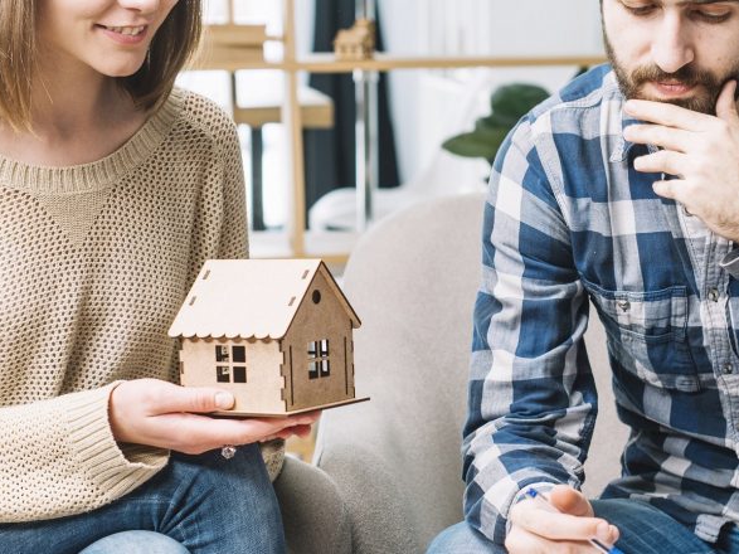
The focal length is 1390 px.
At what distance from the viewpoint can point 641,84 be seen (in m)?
1.38

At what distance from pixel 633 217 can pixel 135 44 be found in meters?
0.54

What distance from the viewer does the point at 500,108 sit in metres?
2.86

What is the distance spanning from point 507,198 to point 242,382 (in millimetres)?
431

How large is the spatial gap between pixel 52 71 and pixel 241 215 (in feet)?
0.84

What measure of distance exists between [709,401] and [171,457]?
1.86 feet

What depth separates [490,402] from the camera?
146 cm

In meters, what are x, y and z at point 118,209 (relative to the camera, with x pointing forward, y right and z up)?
(1.43, -0.26, 0.07)

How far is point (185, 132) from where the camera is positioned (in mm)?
1496

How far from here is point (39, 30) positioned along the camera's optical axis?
139 centimetres

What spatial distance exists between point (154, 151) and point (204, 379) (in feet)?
1.11

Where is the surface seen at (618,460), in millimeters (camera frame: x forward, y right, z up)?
(1843, 331, -243)

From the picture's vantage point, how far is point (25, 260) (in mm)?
1375

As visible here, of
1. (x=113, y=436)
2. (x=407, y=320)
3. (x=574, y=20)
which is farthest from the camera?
(x=574, y=20)

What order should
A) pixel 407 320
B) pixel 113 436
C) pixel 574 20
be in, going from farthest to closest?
pixel 574 20, pixel 407 320, pixel 113 436

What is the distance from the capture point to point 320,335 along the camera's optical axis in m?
1.24

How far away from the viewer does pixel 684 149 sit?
51.7 inches

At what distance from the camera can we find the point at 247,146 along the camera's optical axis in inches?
215

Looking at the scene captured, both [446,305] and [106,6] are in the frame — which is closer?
[106,6]

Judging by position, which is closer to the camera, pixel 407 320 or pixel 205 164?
pixel 205 164

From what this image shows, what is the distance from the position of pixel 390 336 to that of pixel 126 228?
48 centimetres

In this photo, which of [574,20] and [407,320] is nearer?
[407,320]

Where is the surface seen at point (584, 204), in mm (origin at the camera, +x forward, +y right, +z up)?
(1469, 228, 77)
